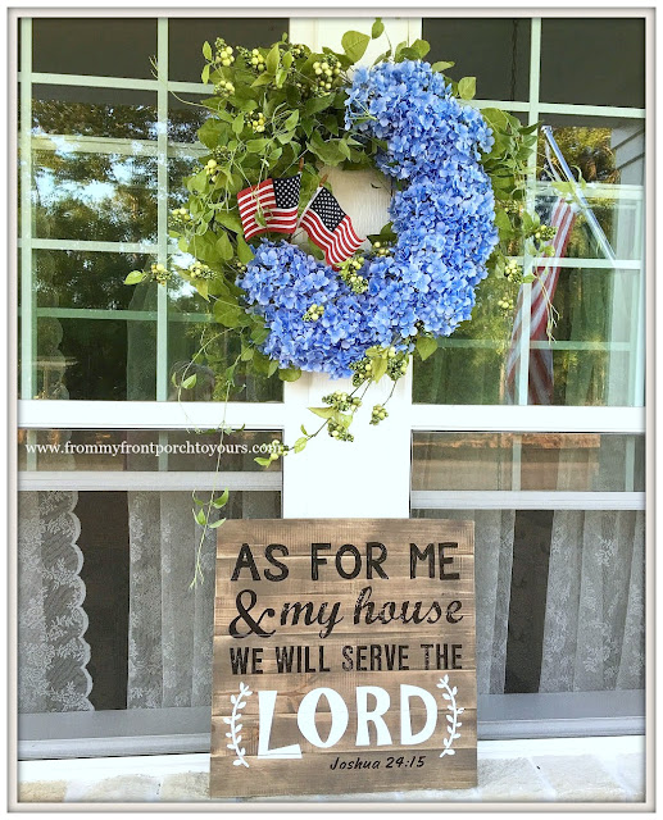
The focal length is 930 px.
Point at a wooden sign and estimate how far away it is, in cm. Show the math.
Pixel: (344, 657)
Edge pixels: (298, 793), (387, 519)
Size in pixels = √((387 - 298)² + (793 - 519)²) = 288 px
Real size ≈ 51.9 cm
Distance = focal length · real size / size in pixels = 930 · 51.9 / 288 = 167.6 cm
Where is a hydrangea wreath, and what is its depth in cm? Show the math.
Pixel: (399, 262)
Edge pixels: (199, 511), (434, 65)
Size in pixels = √((434 - 199)² + (511 - 65)²) = 504 px
Real size ≈ 83.9 cm
Distance = focal length · real size / size in pixels = 930 · 83.9 / 504 = 154.8 cm
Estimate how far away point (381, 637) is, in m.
1.670
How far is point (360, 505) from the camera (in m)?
1.712
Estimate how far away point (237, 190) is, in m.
1.521
